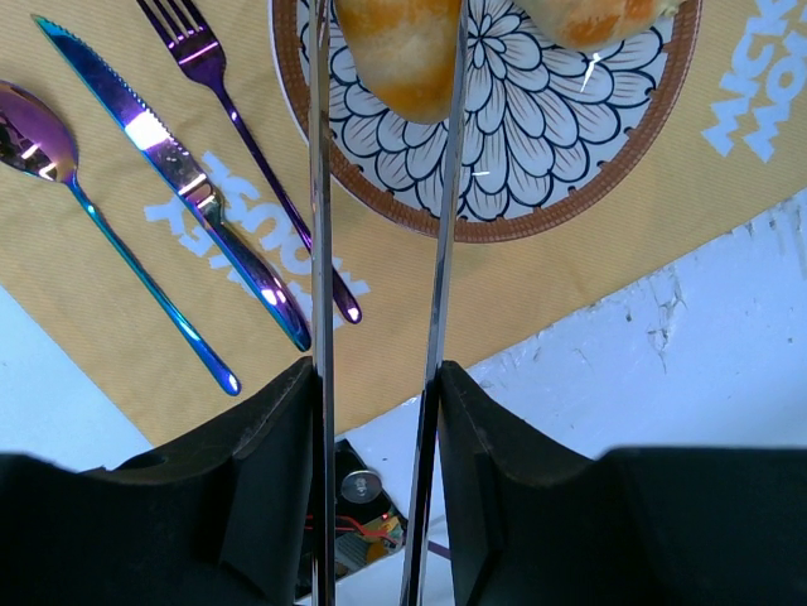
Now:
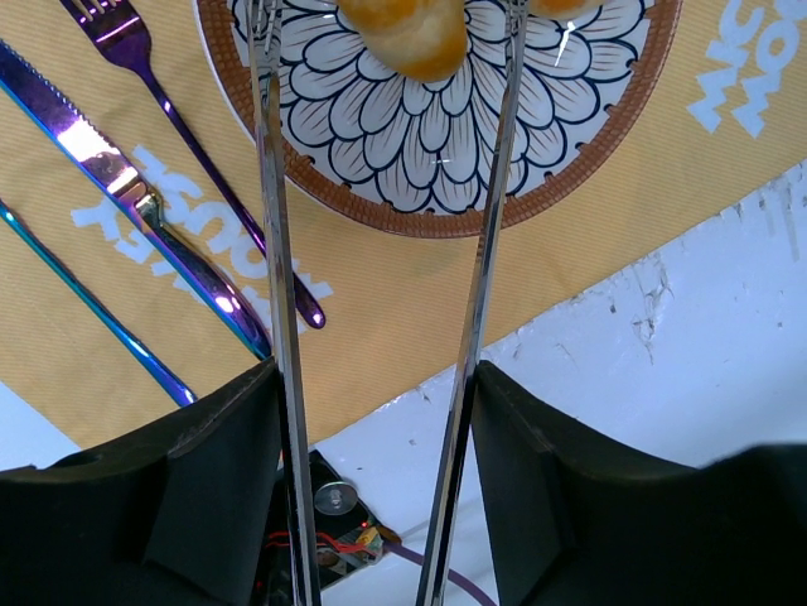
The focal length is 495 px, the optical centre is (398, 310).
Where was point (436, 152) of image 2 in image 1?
[471, 165]
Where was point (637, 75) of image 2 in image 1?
[655, 101]
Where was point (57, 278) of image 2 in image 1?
[126, 266]
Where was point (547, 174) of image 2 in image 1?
[571, 189]
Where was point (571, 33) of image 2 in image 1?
[596, 63]
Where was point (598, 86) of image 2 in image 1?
[619, 111]
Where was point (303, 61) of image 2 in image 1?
[356, 82]
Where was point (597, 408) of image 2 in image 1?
[611, 412]
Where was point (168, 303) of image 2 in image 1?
[221, 294]
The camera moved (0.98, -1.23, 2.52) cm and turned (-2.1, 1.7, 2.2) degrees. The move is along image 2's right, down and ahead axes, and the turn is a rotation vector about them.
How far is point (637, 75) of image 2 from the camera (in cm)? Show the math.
Match in image 1: (655, 101)
Lens distortion: small
Without the rotation = (655, 101) rotated by (2.1, -1.7, -2.2) degrees = (632, 73)
Parallax in x = 632 - 637 = -5 px, too small to triangulate
Depth by eye ≈ 22.9 cm
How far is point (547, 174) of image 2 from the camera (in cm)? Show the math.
Match in image 1: (571, 189)
Lens distortion: small
Without the rotation = (571, 189) rotated by (2.1, -1.7, -2.2) degrees = (551, 165)
Parallax in y = 165 - 174 = -9 px, too small to triangulate
Depth by eye ≈ 24.7 cm
